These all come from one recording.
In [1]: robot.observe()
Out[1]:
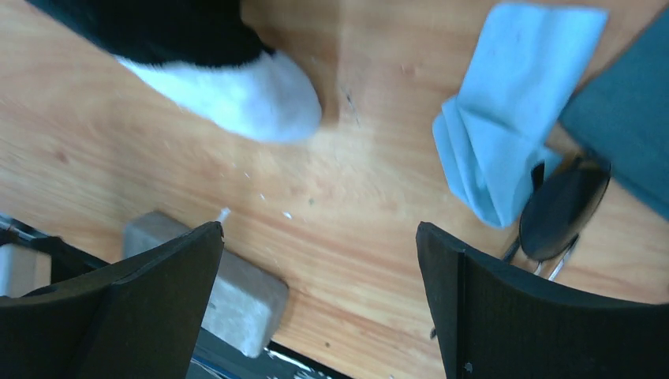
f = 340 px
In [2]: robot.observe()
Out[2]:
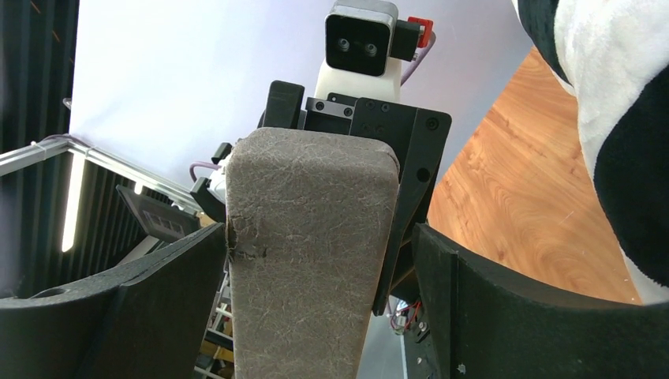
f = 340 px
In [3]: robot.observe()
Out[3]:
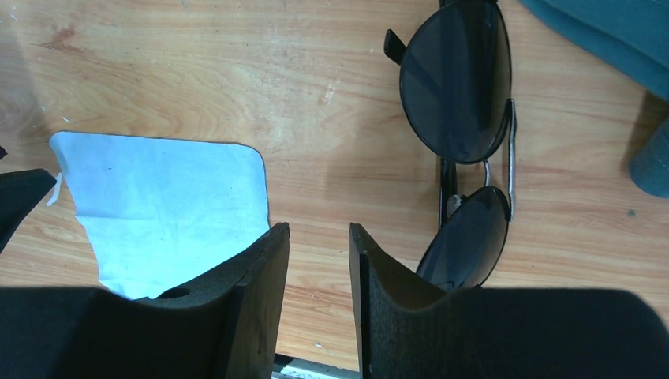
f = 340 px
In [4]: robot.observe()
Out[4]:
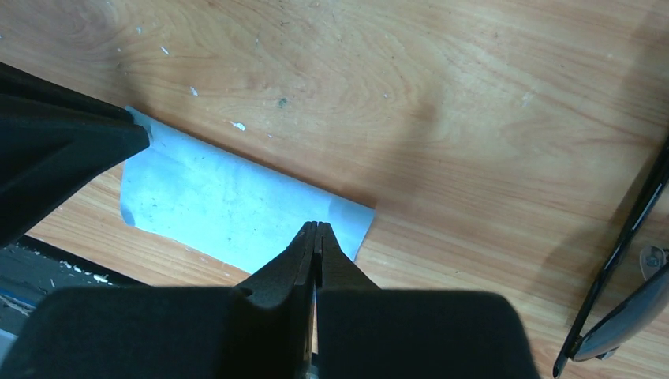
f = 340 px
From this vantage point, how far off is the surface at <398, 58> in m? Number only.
0.132
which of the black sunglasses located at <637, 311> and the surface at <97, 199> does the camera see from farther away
surface at <97, 199>
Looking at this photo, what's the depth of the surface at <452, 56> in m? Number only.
0.127
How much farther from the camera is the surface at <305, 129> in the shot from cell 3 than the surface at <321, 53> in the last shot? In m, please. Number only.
0.027
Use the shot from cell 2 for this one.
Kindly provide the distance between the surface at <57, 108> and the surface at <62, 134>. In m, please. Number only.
1.927
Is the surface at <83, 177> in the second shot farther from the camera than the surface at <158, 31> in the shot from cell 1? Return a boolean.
true
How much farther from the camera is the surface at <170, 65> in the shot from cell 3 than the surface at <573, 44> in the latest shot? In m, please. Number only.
0.047
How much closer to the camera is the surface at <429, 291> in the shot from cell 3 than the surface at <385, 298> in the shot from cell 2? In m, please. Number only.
0.084
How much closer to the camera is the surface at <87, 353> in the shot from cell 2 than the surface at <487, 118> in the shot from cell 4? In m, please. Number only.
0.068
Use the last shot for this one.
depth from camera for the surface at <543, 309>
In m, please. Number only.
0.167
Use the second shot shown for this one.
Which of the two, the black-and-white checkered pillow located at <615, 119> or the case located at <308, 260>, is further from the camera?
black-and-white checkered pillow
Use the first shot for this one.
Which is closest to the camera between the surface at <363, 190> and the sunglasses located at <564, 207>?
sunglasses located at <564, 207>
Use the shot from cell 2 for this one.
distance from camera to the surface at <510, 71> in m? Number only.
0.716
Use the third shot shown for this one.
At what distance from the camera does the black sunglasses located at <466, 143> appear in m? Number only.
0.131
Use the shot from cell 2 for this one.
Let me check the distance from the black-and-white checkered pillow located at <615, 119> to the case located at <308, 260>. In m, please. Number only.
0.177
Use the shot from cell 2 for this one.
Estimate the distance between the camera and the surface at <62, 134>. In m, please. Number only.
0.911
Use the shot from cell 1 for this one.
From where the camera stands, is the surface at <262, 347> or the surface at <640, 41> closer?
surface at <640, 41>
